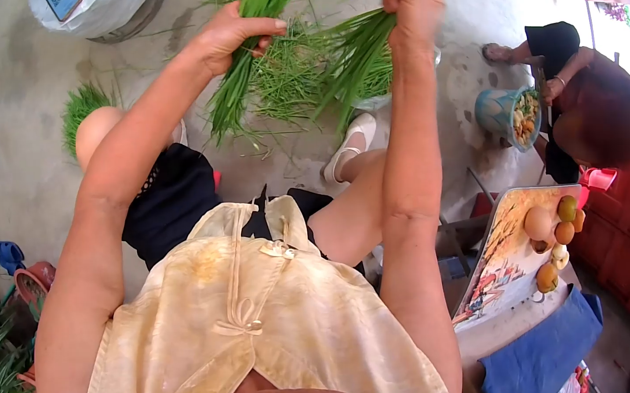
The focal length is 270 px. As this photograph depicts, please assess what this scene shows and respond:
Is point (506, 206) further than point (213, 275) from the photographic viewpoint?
Yes

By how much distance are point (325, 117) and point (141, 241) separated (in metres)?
0.635

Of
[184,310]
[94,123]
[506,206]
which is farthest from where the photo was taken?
[506,206]

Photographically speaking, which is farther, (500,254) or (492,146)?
(492,146)

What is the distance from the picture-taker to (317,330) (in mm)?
217

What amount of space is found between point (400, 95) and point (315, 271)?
0.749 feet

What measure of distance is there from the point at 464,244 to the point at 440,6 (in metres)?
1.175

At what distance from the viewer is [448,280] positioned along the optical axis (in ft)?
2.723

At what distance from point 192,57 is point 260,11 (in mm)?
98

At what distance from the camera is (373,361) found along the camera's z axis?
0.195 metres

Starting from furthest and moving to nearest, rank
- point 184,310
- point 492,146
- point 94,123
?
point 492,146 → point 94,123 → point 184,310

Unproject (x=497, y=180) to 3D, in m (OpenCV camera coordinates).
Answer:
(0.912, -0.068, 1.116)

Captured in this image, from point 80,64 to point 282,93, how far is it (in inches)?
27.50

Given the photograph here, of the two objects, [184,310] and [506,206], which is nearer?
[184,310]

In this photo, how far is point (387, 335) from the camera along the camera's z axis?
0.222 metres

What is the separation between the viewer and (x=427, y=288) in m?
0.260

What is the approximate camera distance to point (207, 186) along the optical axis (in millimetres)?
500

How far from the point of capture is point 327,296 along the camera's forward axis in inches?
10.79

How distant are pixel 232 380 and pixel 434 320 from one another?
190 millimetres

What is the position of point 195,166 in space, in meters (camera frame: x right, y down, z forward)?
(-0.237, -0.060, 0.500)

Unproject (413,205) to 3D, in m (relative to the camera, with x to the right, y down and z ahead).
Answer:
(0.131, 0.013, 0.344)

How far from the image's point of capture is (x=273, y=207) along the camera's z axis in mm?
562

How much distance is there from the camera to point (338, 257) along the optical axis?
0.484 m
